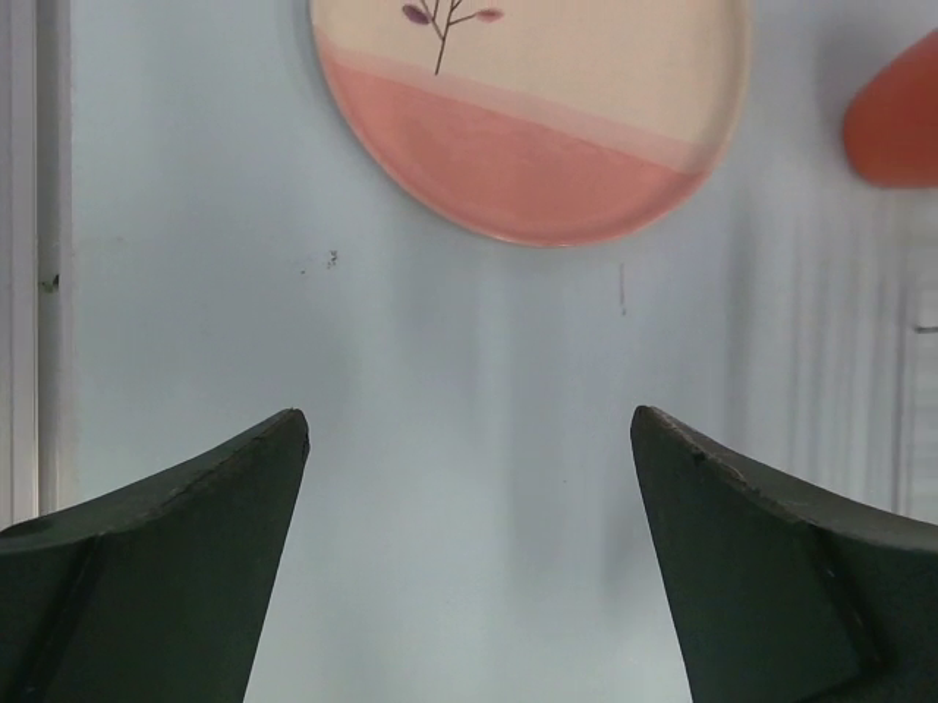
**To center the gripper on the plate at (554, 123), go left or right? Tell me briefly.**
It's right for the plate at (554, 123).

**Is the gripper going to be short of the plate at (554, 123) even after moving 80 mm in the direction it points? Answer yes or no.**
yes

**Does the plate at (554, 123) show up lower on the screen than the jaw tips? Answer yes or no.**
No.

